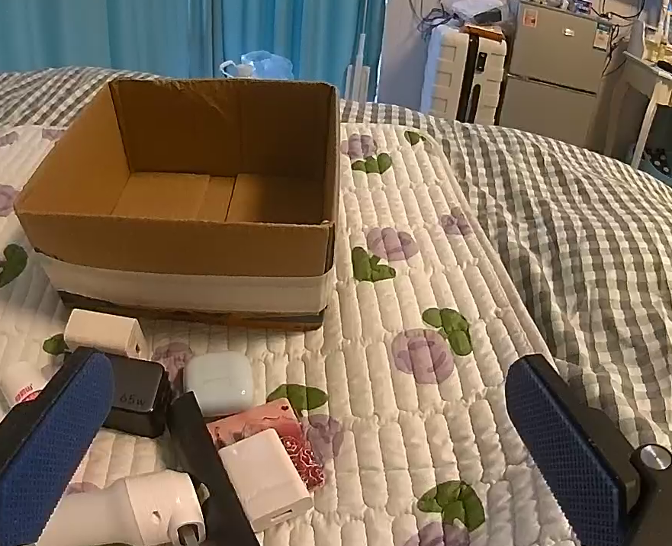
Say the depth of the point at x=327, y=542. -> 23.6 cm.
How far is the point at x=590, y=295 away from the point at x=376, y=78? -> The distance is about 200.7 cm.
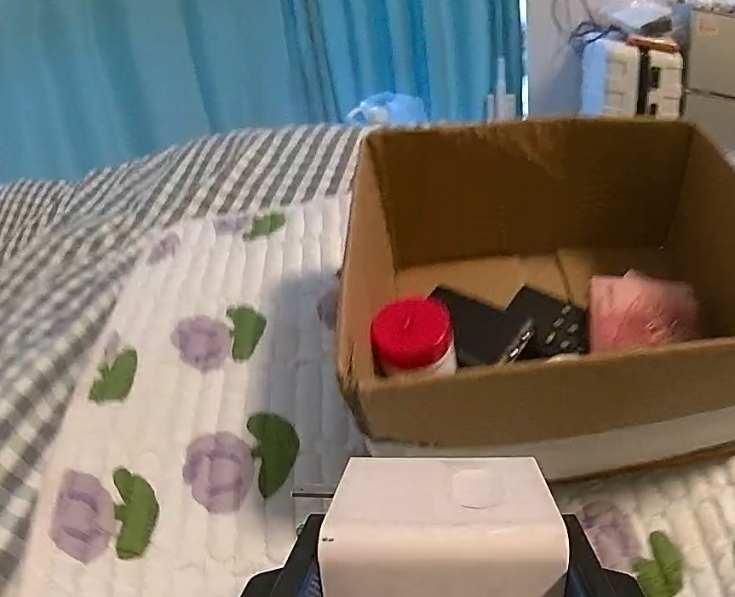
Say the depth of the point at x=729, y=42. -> 123.9 cm.
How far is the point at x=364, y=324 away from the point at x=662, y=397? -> The distance is about 12.9 cm.
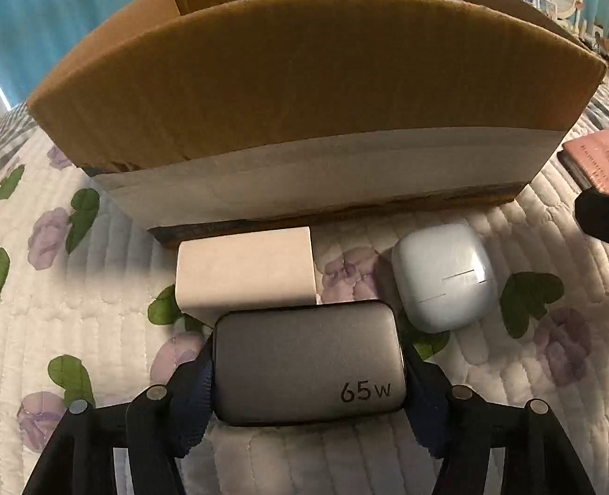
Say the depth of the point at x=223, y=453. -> 9.1 cm.
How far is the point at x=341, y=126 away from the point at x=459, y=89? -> The distance is about 4.0 cm.
